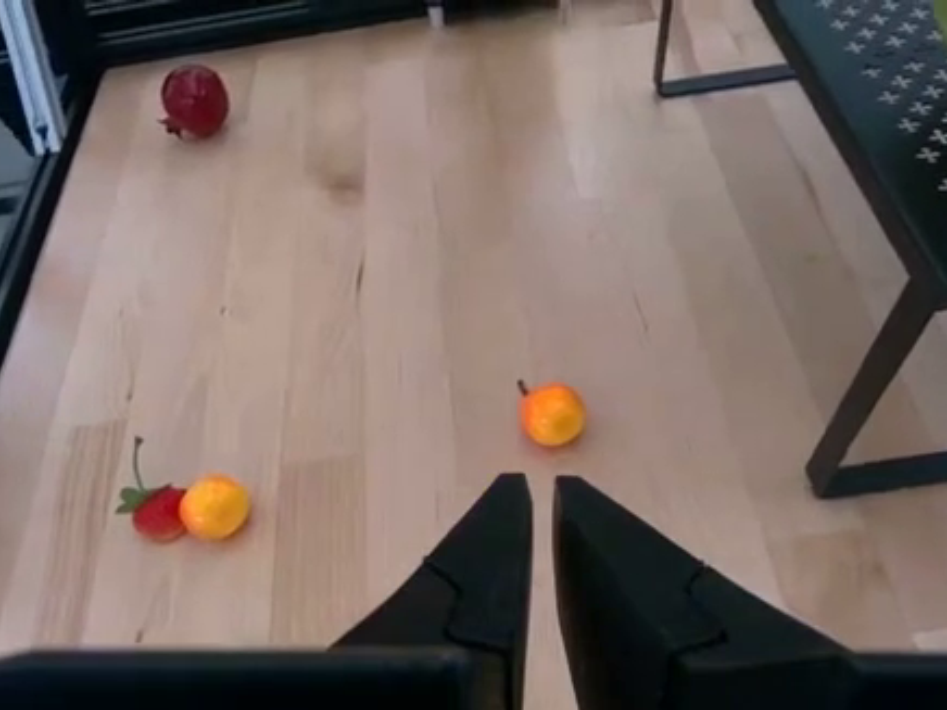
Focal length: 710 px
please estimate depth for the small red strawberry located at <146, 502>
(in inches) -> 14.0in.
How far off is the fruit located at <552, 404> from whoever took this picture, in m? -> 0.347m.
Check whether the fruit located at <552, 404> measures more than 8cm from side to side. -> No.
